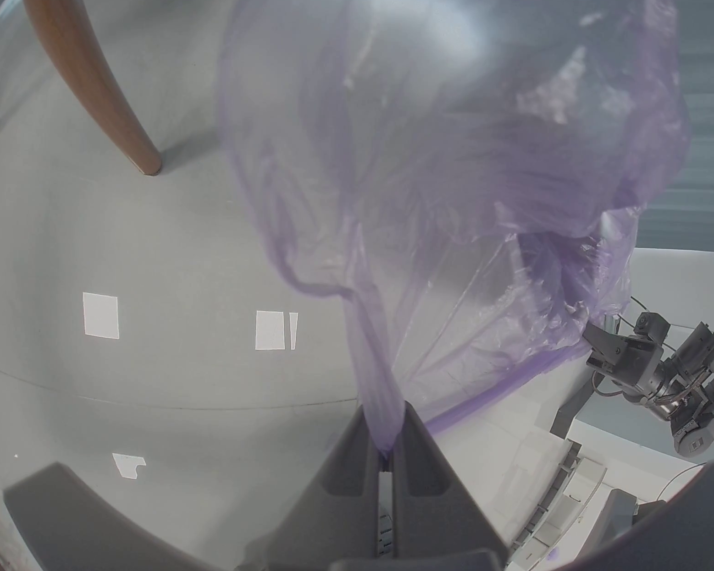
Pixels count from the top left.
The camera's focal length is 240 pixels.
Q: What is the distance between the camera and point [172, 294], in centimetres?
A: ~23.0 centimetres
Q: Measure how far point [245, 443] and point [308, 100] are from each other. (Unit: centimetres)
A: ~44.4 centimetres
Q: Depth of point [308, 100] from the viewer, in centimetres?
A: ~23.0 centimetres
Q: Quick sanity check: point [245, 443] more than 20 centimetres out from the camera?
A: yes
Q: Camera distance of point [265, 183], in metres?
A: ~0.242 metres
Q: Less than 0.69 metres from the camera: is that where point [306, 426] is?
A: yes
